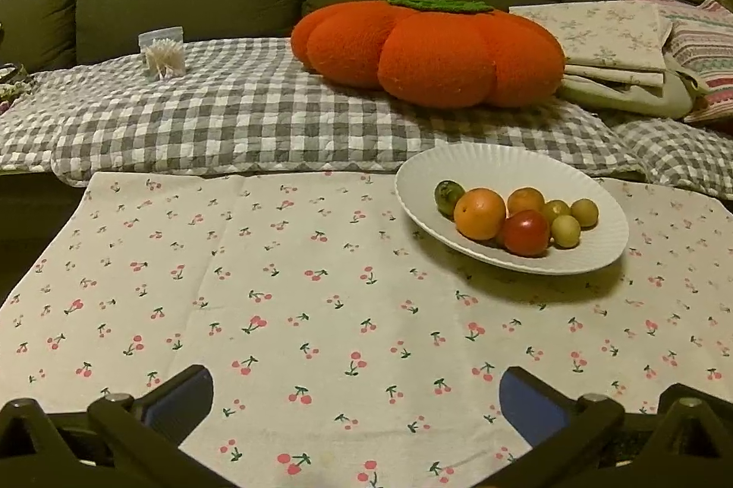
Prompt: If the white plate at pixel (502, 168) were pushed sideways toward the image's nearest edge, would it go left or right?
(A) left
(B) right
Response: B

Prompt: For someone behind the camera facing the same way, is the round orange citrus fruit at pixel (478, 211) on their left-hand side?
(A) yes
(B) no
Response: B

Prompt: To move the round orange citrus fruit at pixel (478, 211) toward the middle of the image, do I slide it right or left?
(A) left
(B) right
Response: A

